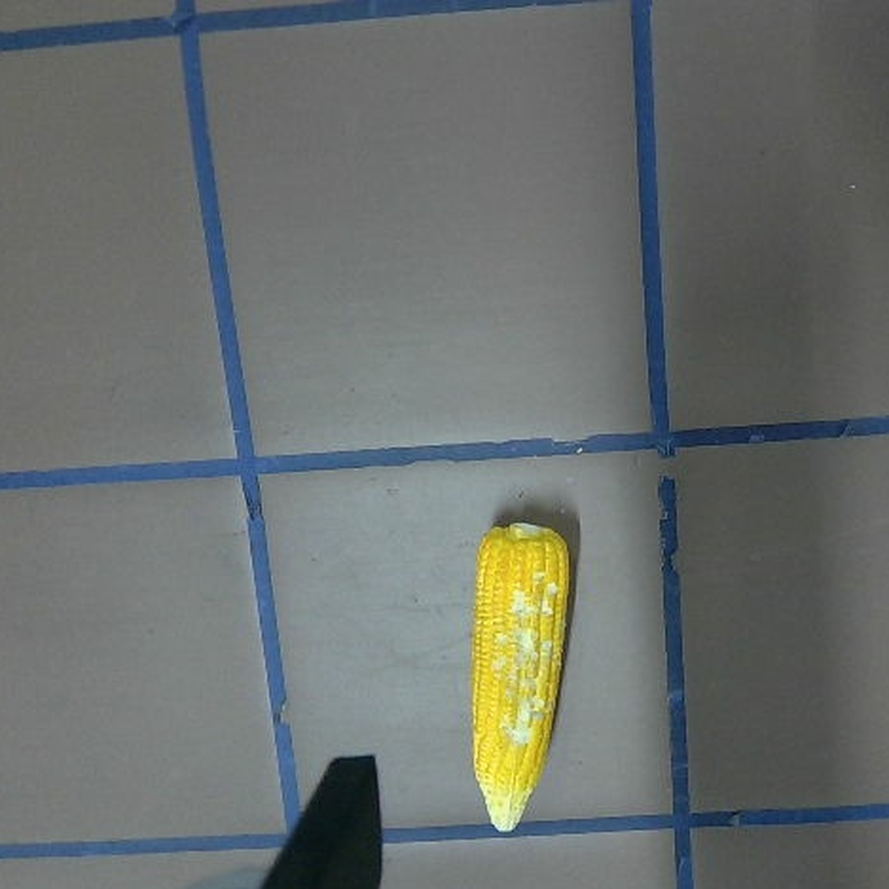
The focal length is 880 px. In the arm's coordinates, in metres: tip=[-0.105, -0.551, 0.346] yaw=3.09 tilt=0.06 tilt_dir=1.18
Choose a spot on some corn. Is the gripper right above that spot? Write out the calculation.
Corn: pixel (522, 558)
Where the gripper would land: (607, 460)
Error right in the picture ~ -0.046 m
Error up in the picture ~ -0.046 m
Picture right, in the arm's axes = (cos(yaw), sin(yaw)) = (cos(3.09), sin(3.09)) = (-0.999, 0.052)
Picture up, in the arm's axes = (-sin(yaw), cos(yaw)) = (-0.052, -0.999)
Move = error right * picture right + error up * picture up = -0.046 * (-0.999, 0.052) + (-0.046) * (-0.052, -0.999) = (0.048, 0.044) m
Target = tip + move = (-0.105, -0.551) + (0.048, 0.044) = (-0.057, -0.507) m
Distance to move = sqrt(0.048**2 + 0.044**2) = 0.065 m
Lined up (within 0.02 m)? 0.065 >= 0.02, so no
